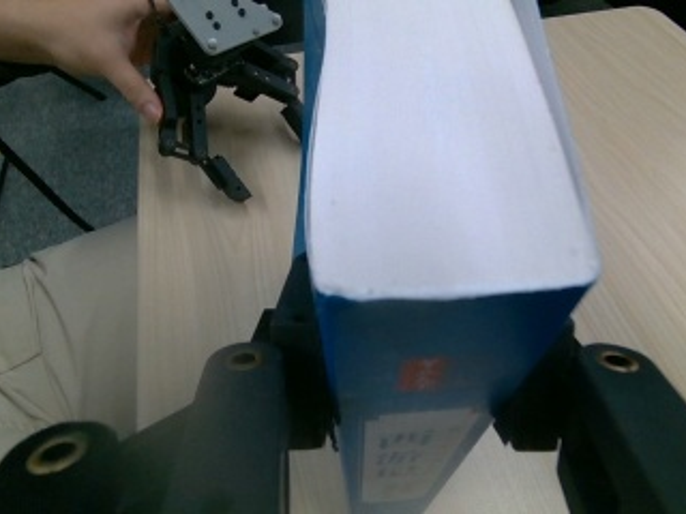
**camera to the surface at (123, 198) distance pls
(in cm) Answer in JSON.**
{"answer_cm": 127.3}

**Which is farther from the spot the photo was taken from, the surface at (11, 116) or the surface at (564, 373)? Answer in JSON.**
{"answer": "surface at (11, 116)"}

**closest to cam between the surface at (601, 127) and the surface at (232, 388)? Answer in JSON.**
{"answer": "surface at (232, 388)"}

**How far apart are the surface at (232, 388) and the surface at (642, 170) in real space, point to point, in cm? Answer in JSON.**
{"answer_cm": 42.8}

**the depth at the surface at (674, 215), in cm? Answer in JSON.**
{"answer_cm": 35.5}

**dist the surface at (601, 127) to the surface at (674, 215), in cm? Answer in JSON.**
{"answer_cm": 10.9}

**How far from the camera would you say the surface at (642, 170) is, in cm? Answer in JSON.**
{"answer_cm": 38.4}

